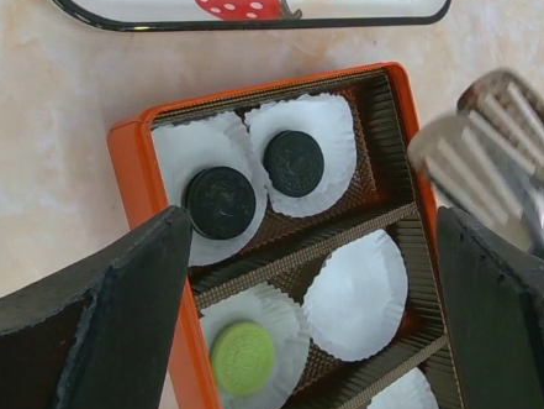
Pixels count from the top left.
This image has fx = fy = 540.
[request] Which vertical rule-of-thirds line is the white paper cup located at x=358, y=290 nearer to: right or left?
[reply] right
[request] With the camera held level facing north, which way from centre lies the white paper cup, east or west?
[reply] east
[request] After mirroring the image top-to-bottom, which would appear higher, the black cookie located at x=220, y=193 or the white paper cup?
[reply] the white paper cup
